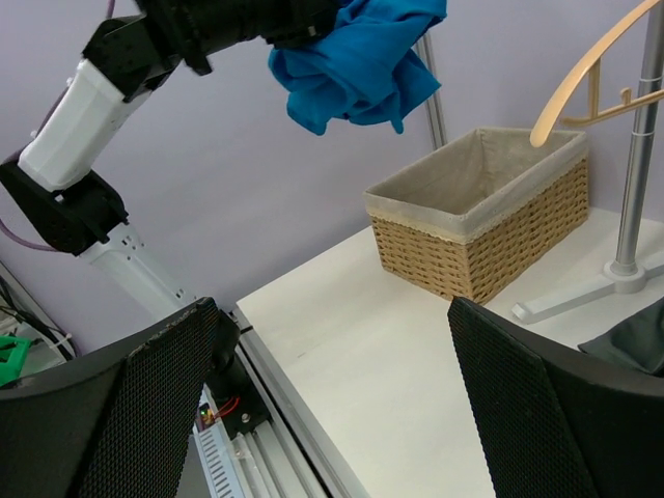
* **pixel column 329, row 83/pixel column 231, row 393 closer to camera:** pixel column 329, row 83
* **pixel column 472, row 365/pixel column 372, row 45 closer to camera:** pixel column 472, row 365
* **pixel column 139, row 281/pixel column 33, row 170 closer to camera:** pixel column 33, row 170
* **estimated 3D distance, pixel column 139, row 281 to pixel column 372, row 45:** 42.2 cm
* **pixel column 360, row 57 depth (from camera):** 43.1 cm
